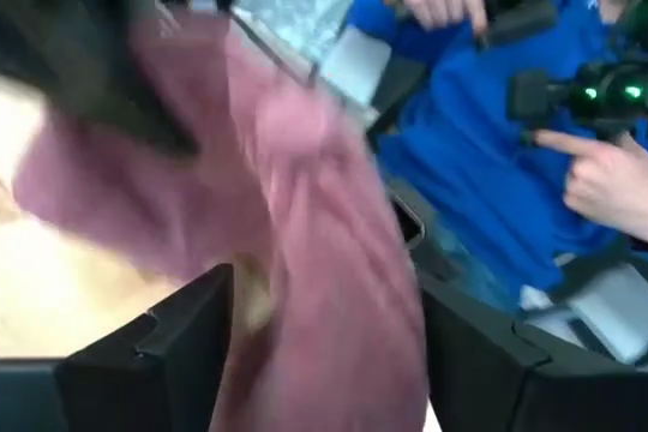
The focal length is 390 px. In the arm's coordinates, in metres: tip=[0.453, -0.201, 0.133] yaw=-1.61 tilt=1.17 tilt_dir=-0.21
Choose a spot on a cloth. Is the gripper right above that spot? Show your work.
Cloth: at (277, 199)
Spot straight below the gripper: (328, 286)
Gap right in the image ≈ -0.022 m
Gap up in the image ≈ 0.007 m
Image right, in the arm's axes = (cos(yaw), sin(yaw)) = (cos(-1.61), sin(-1.61)) = (-0.039, -0.999)
Image up, in the arm's axes = (-sin(yaw), cos(yaw)) = (0.999, -0.039)
Move = gap right × image right + gap up × image up = -0.022 × (-0.039, -0.999) + 0.007 × (0.999, -0.039) = (0.008, 0.022) m
Goal = tip + move = (0.453, -0.201) + (0.008, 0.022) = (0.461, -0.179) m
Distance to move = √(0.008² + 0.022²) = 0.023 m
Lined up (within 0.02 m)? 0.023 ≥ 0.02, so no
